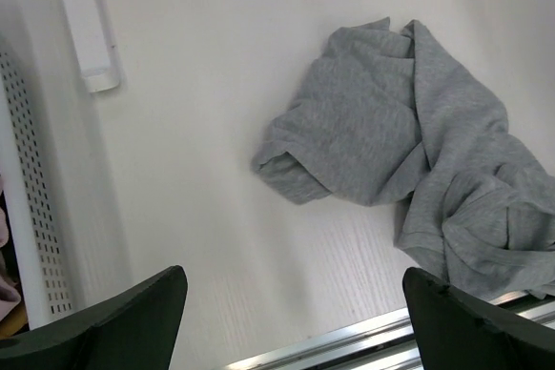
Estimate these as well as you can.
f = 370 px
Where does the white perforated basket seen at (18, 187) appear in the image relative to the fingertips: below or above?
Above
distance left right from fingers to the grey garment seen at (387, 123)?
Right: 8.2 centimeters
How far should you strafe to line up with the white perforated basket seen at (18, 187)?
Left: 20.2 centimeters
